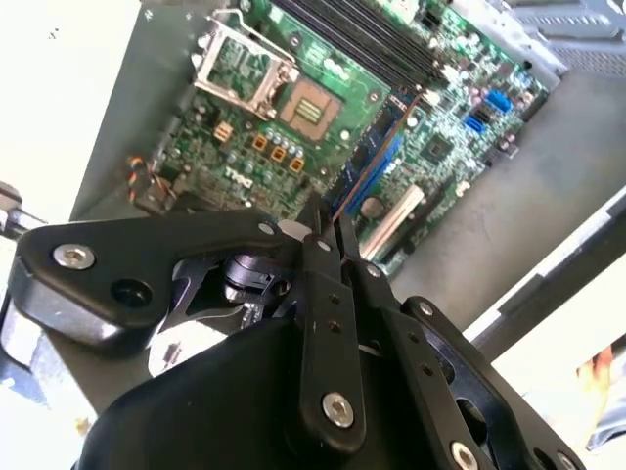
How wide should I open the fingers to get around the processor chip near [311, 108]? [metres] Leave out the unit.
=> 0.039
